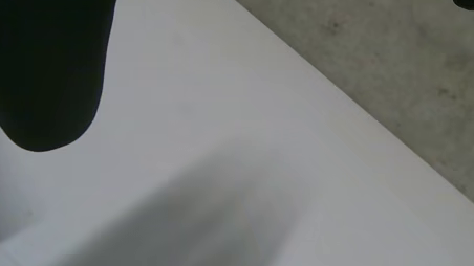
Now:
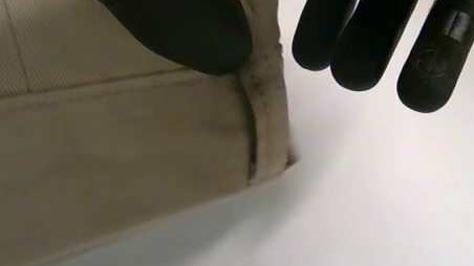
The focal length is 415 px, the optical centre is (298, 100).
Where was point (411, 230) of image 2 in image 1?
out of view
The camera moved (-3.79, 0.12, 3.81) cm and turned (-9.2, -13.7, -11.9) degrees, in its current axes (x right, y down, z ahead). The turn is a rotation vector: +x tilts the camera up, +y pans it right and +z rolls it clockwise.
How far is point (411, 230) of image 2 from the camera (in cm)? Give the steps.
In image 1: out of view, so can't triangulate
Estimated depth ≈ 28.6 cm
